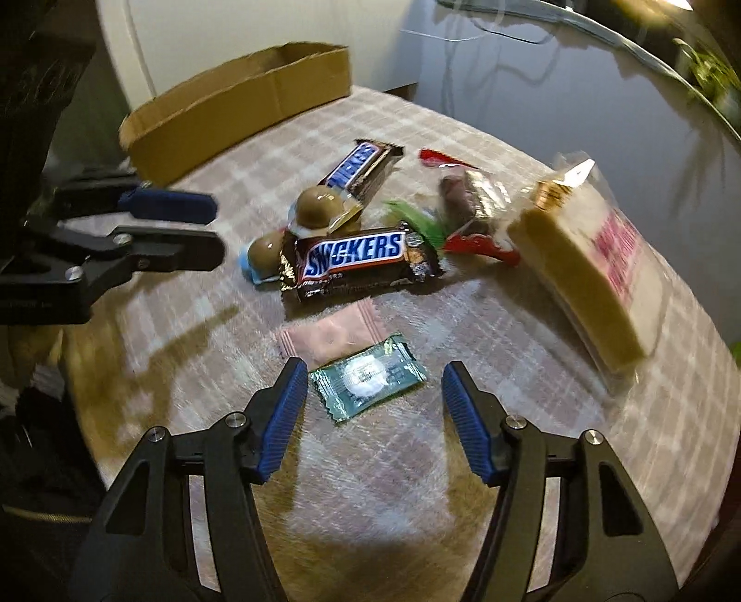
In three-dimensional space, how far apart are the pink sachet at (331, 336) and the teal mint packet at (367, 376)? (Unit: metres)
~0.025 metres
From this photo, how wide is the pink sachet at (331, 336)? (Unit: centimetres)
Around 2.1 centimetres, I'd say.
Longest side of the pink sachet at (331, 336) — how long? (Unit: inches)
Around 1.9 inches long.
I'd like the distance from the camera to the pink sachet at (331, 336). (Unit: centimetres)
Depth: 13.0 centimetres.
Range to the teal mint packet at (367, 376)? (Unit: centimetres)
12.0 centimetres or so.
